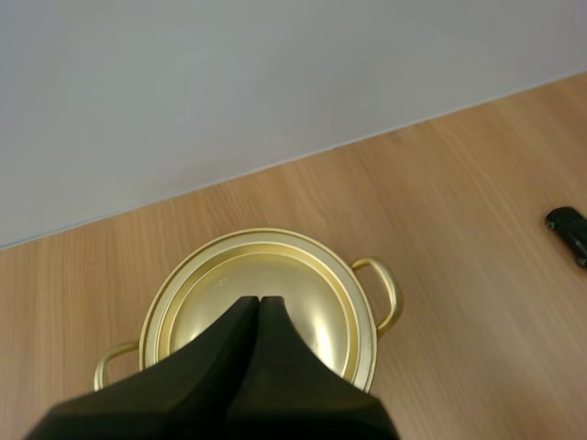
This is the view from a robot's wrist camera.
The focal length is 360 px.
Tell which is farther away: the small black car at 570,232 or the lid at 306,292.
The small black car
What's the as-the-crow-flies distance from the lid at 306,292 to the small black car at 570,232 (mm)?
255mm
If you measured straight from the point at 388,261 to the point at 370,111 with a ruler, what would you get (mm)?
158mm
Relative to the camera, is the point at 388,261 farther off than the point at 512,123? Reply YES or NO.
NO
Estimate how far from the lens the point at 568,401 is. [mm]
281mm
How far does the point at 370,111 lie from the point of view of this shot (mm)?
376mm
